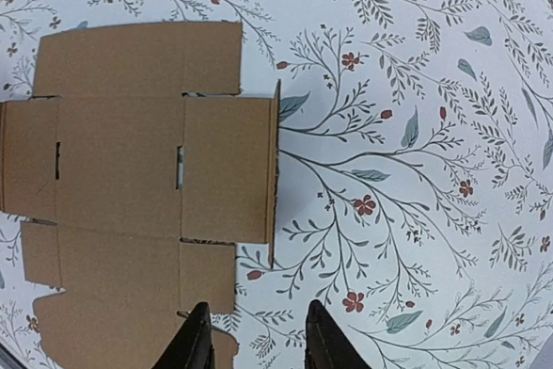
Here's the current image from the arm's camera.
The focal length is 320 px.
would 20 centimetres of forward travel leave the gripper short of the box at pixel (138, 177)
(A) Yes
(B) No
(B) No
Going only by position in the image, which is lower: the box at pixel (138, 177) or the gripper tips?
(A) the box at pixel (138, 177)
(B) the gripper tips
(B) the gripper tips
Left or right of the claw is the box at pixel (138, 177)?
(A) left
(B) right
(A) left
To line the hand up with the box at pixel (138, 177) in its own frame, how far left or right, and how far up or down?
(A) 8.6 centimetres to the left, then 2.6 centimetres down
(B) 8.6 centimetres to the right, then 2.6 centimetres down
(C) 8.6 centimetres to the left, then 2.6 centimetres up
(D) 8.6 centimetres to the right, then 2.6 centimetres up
(A) 8.6 centimetres to the left, then 2.6 centimetres down
